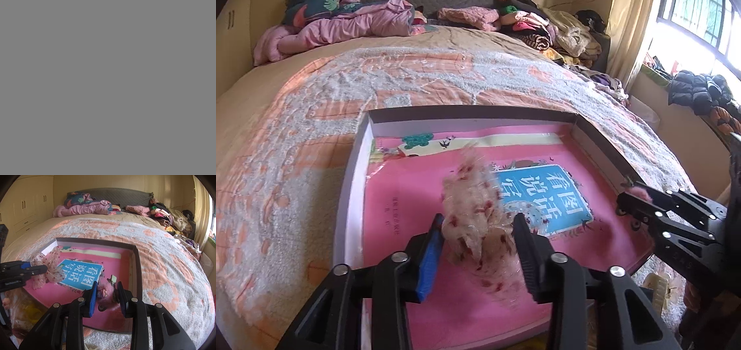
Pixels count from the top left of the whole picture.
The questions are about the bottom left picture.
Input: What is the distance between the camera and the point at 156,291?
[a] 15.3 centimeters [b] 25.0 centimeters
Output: a
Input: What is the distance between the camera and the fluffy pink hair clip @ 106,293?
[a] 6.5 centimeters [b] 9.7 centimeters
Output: b
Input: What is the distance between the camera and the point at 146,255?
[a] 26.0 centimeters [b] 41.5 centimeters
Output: a
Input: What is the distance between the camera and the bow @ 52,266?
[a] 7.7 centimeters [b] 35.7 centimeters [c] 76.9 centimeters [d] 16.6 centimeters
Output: d
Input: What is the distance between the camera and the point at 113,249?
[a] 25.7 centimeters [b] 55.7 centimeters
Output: a
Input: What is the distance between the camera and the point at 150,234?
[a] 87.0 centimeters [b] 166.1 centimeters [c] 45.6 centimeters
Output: c
